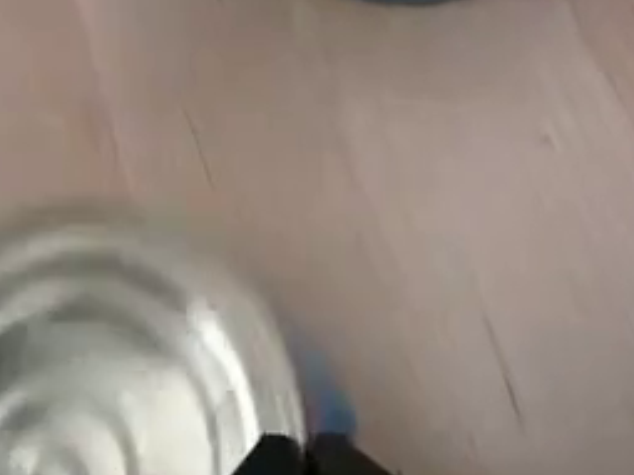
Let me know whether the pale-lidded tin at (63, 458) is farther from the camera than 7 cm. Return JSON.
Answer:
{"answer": true}
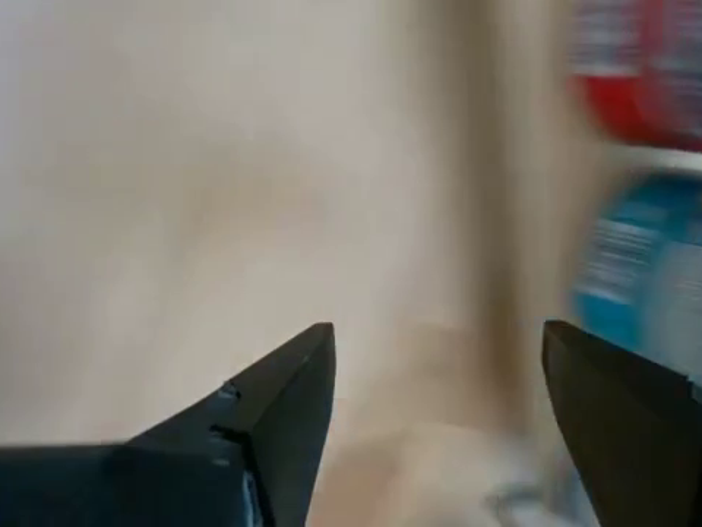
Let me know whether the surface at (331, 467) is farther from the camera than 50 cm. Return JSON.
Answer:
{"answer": false}
